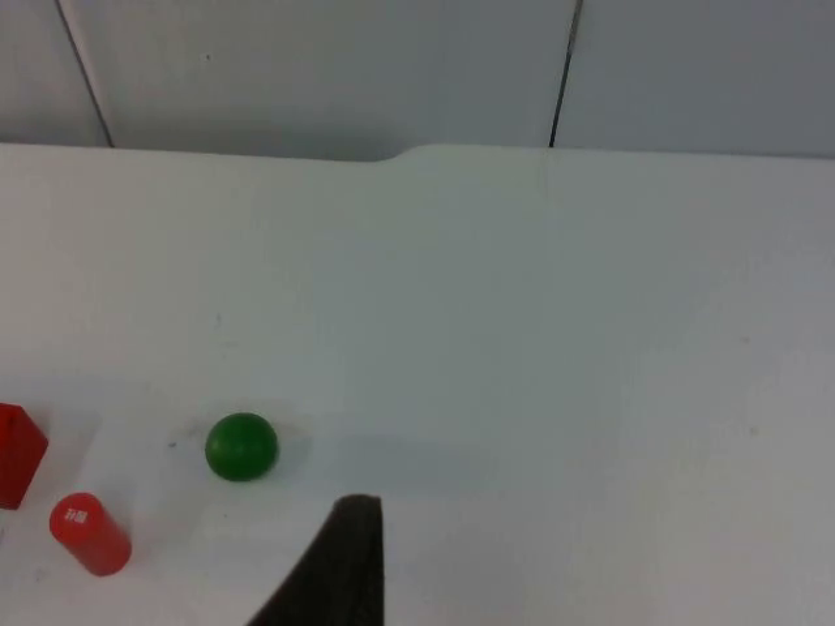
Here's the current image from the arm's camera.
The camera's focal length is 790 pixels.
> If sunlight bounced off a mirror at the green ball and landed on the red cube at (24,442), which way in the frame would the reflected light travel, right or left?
left
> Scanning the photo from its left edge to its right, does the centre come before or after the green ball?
after
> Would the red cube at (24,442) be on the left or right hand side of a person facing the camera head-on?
right
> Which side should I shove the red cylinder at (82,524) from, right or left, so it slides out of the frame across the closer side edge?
right
